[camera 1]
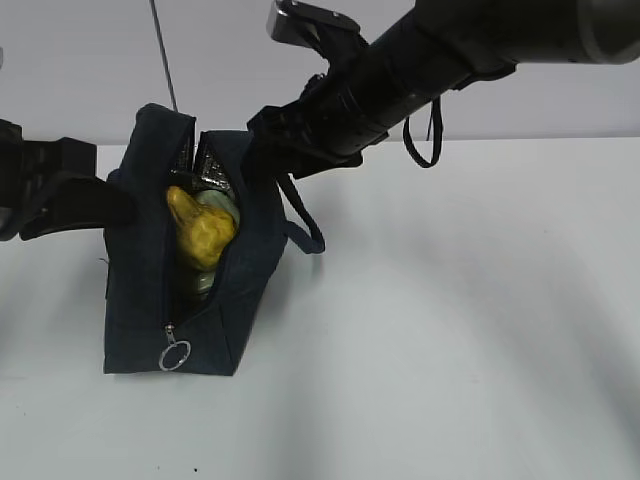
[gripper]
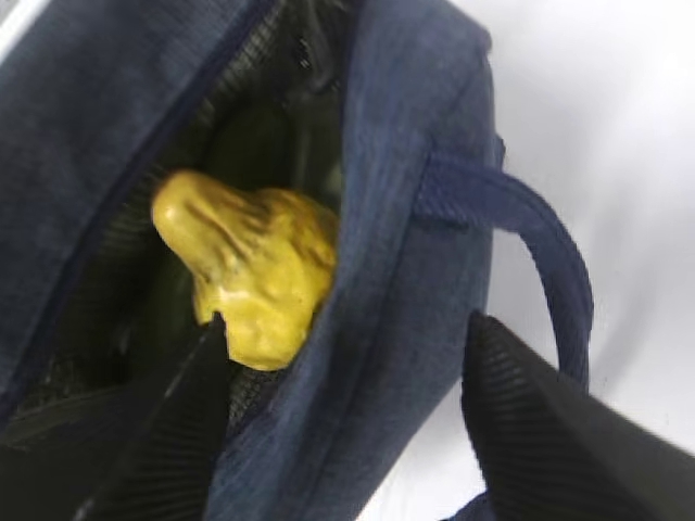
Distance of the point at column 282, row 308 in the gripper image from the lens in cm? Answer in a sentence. I'd estimate 19.4 centimeters.
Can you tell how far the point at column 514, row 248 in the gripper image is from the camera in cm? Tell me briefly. 28.8 centimeters.
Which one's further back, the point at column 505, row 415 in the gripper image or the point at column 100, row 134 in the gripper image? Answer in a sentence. The point at column 100, row 134 in the gripper image, it's more distant.
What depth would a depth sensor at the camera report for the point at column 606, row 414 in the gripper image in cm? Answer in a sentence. The point at column 606, row 414 in the gripper image sits about 8.1 centimeters away.
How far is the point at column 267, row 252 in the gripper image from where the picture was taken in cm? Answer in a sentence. I'd estimate 19.5 centimeters.
